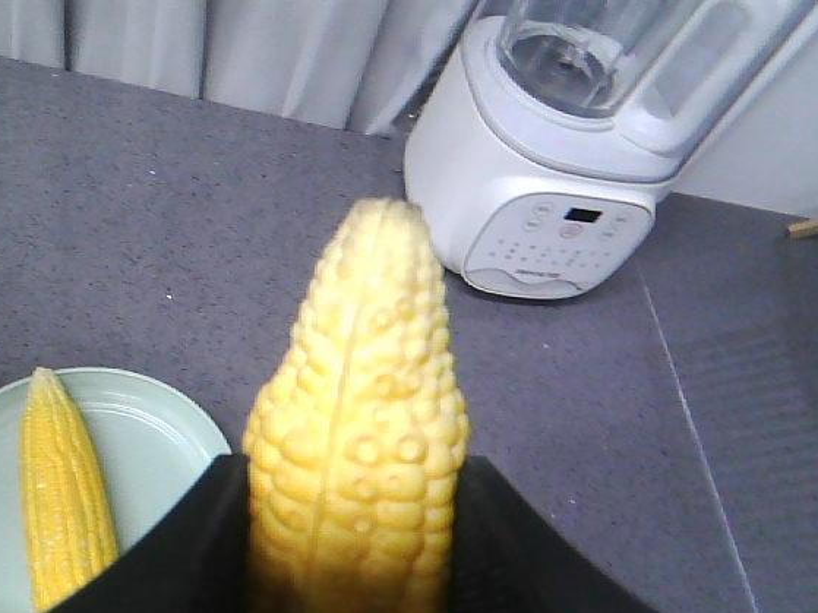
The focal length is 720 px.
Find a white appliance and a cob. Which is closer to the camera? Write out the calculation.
White appliance: at (567, 113), depth ≈ 57.2 cm
Cob: at (356, 438), depth ≈ 10.7 cm
Comparison: 10.7 < 57.2
Answer: cob
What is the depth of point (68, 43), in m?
0.670
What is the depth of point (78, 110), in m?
0.661
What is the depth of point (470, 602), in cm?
10.4
